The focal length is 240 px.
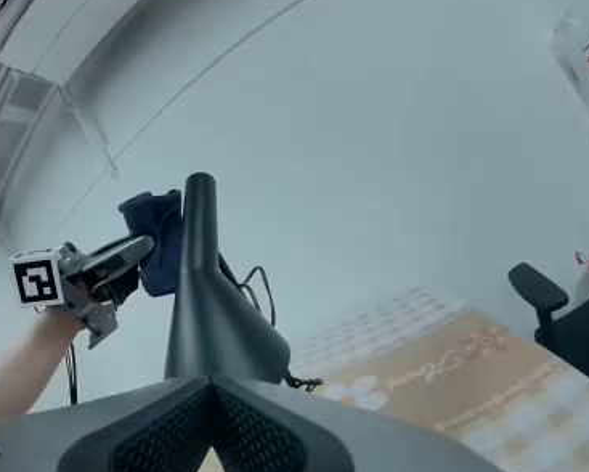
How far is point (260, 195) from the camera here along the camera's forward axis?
1.09 meters

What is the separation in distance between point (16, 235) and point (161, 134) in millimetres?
2026

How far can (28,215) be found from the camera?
4.296ft

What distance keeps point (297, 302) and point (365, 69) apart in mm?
1078

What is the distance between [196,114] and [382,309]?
1.24 m

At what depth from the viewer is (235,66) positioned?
109.5cm

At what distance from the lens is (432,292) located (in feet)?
2.77

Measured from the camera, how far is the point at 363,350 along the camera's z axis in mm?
701

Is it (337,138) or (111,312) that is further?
(337,138)

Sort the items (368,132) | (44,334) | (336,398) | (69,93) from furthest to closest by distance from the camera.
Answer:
1. (69,93)
2. (368,132)
3. (336,398)
4. (44,334)

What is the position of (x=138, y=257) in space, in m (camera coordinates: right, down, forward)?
(-0.201, 0.027, 0.270)

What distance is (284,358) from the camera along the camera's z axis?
0.20m

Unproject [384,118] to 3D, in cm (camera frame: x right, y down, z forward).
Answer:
(40.0, -49.3, 102.2)

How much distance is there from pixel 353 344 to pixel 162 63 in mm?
1731

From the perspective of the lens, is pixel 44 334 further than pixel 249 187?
No

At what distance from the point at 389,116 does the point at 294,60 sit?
50.3cm

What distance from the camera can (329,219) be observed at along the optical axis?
104.9cm

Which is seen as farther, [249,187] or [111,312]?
[249,187]

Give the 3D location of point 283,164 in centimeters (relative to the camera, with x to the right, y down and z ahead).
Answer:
(-4.1, -31.5, 107.2)

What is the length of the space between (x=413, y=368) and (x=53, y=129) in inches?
101.28

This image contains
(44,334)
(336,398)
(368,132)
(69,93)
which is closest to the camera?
(44,334)

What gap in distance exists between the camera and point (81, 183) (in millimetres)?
1226

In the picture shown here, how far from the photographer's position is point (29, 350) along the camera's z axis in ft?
0.55
